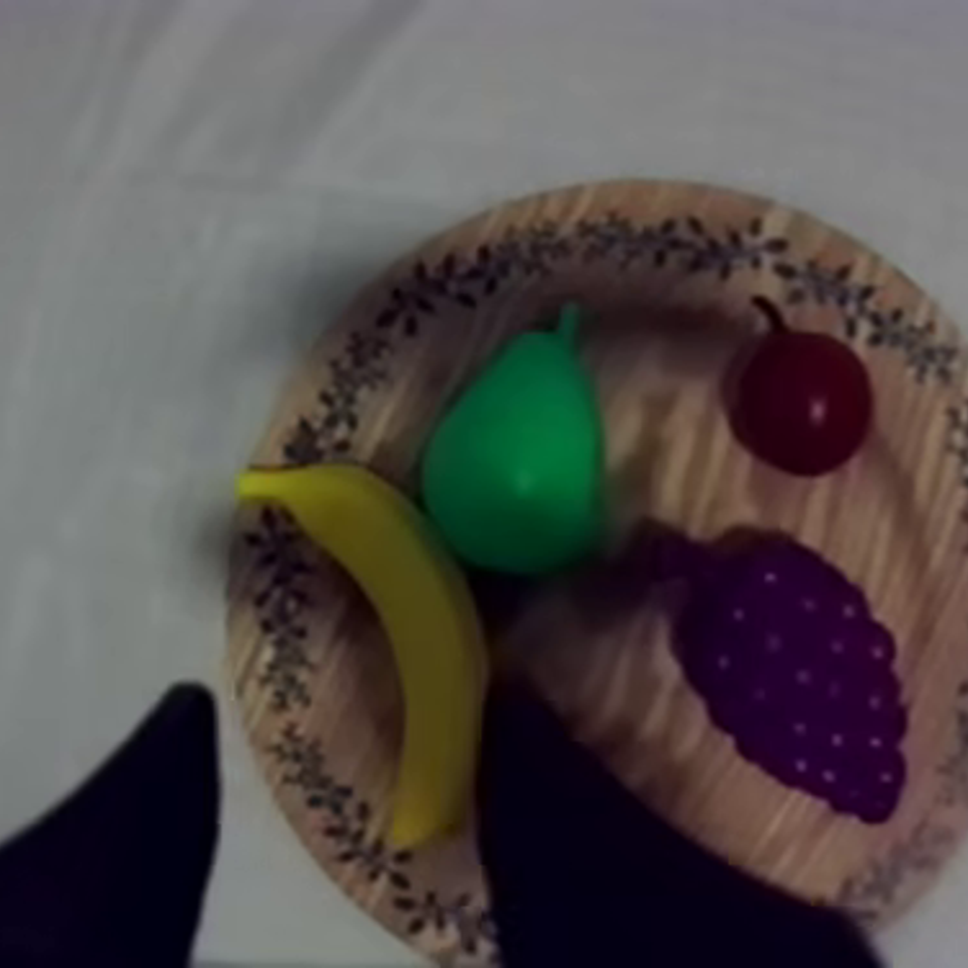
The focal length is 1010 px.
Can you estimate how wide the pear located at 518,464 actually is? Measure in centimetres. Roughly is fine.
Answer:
About 6 centimetres.
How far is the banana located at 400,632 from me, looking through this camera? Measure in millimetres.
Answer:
It's about 341 millimetres away.
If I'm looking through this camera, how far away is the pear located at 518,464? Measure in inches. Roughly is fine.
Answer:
About 13 inches.
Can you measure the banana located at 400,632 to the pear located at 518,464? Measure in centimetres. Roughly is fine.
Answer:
Just about 7 centimetres.
